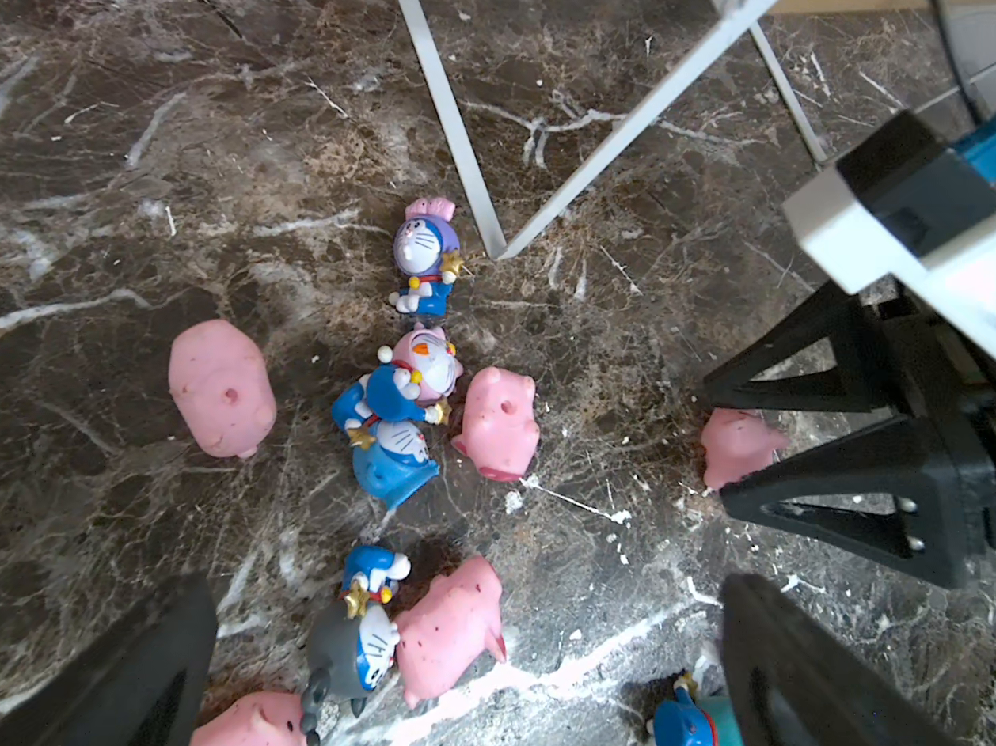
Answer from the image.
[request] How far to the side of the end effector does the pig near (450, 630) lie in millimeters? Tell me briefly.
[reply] For the pig near (450, 630): 5 mm left.
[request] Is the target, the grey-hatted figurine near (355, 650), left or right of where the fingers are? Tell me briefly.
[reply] Looks like left.
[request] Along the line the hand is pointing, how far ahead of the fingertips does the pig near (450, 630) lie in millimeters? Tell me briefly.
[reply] 54 mm ahead.
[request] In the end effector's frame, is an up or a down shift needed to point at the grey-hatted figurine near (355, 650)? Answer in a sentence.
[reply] Move down.
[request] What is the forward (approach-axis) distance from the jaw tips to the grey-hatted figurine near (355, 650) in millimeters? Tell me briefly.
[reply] Approx. 43 mm.
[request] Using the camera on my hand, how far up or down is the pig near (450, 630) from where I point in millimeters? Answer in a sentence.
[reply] Move 92 mm down.
